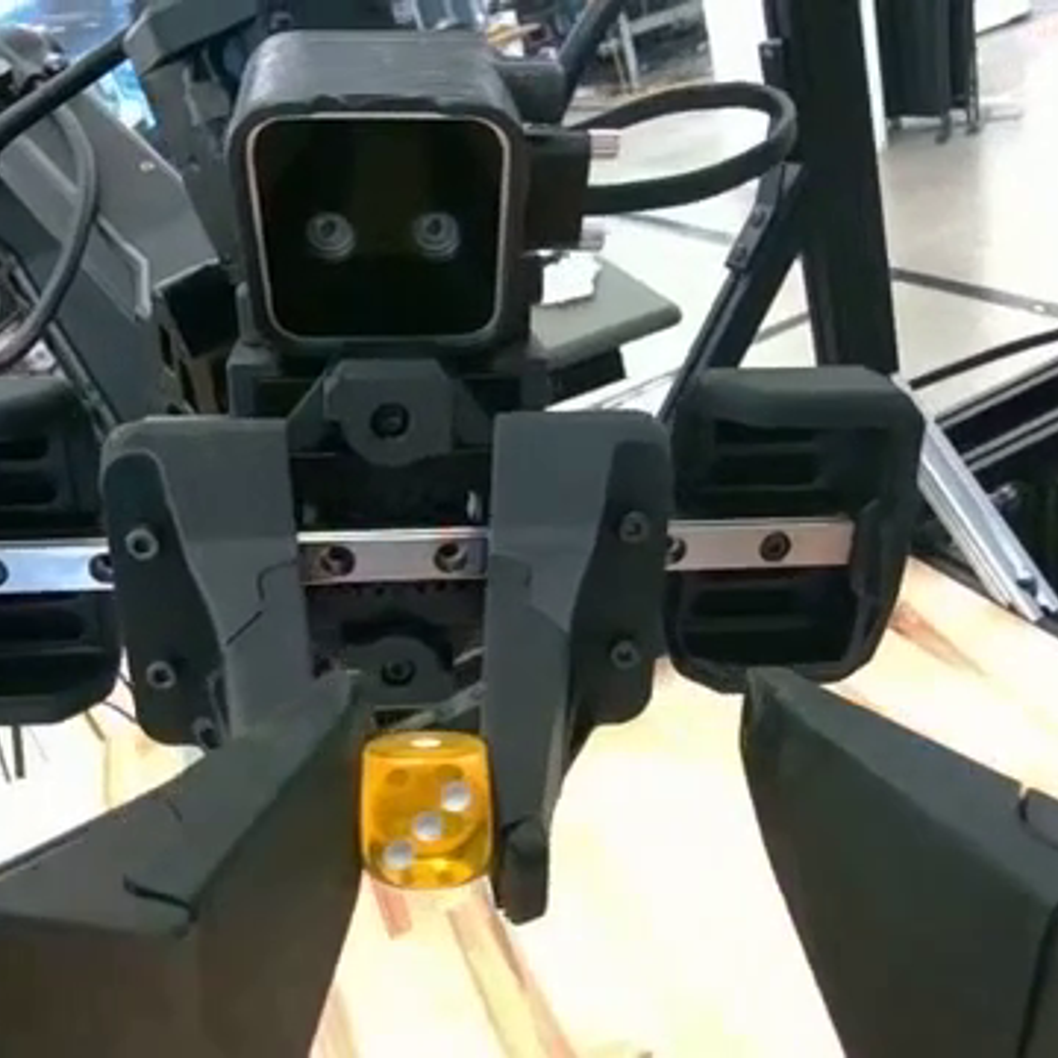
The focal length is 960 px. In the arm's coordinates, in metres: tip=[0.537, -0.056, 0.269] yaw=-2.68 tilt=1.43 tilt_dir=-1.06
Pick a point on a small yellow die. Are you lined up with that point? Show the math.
Small yellow die: pixel (418, 809)
Where the gripper would land if lowered straight down: (578, 751)
Error right in the picture ≈ -0.017 m
Error up in the picture ≈ -0.011 m
Picture right, in the arm's axes = (cos(yaw), sin(yaw)) = (cos(-2.68), sin(-2.68)) = (-0.895, -0.445)
Picture up, in the arm's axes = (-sin(yaw), cos(yaw)) = (0.445, -0.895)
Move = error right × picture right + error up × picture up = -0.017 × (-0.895, -0.445) + (-0.011) × (0.445, -0.895) = (0.010, 0.017) m
Goal = tip + move = (0.537, -0.056) + (0.010, 0.017) = (0.547, -0.039) m
Length of the move = √(0.010² + 0.017²) = 0.01972 m
Lined up (within 0.02 m)? 0.01972 < 0.02, so yes
